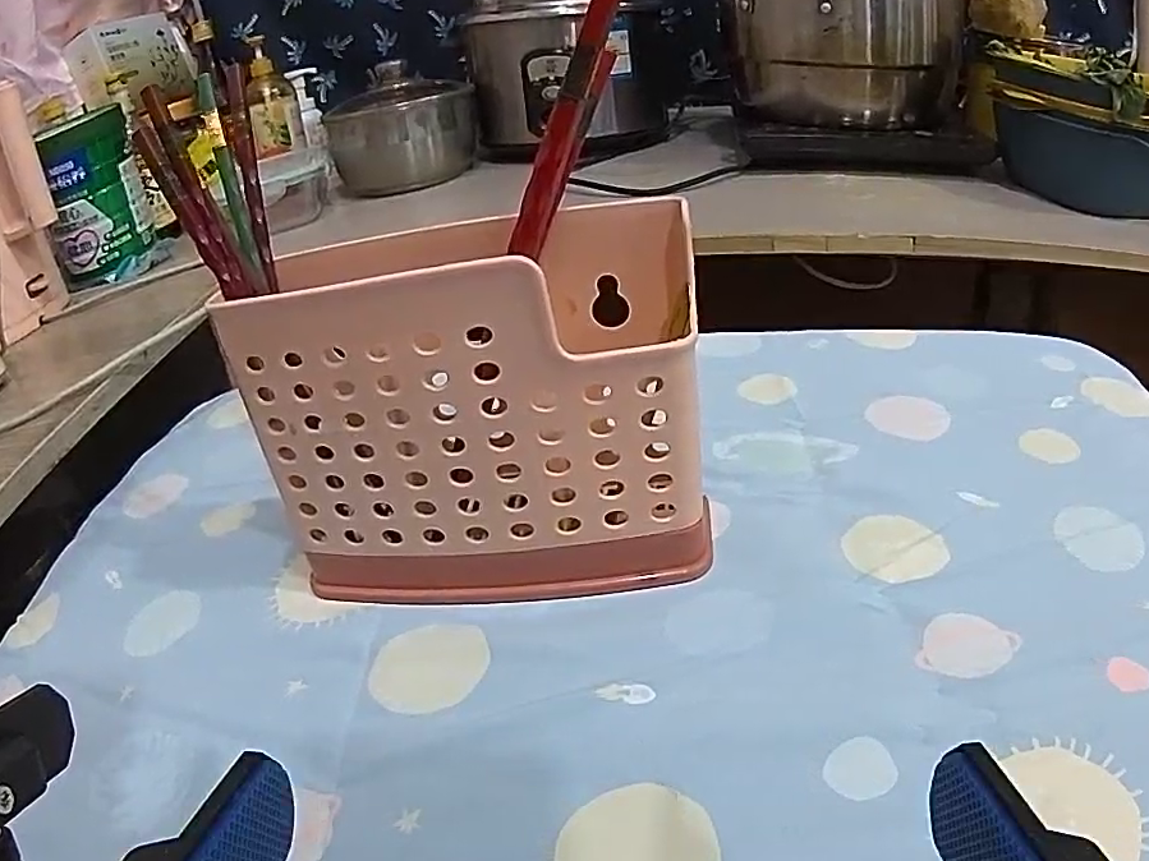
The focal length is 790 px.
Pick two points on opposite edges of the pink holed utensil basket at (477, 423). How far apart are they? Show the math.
Actual size ≈ 15.9 cm
Edge pixels: (444, 226), (492, 601)
Size in pixels = √((492 − 444)² + (601 − 226)²) = 378 px
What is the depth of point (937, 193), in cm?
66.6
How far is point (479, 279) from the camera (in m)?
0.25
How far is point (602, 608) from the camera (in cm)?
32.2
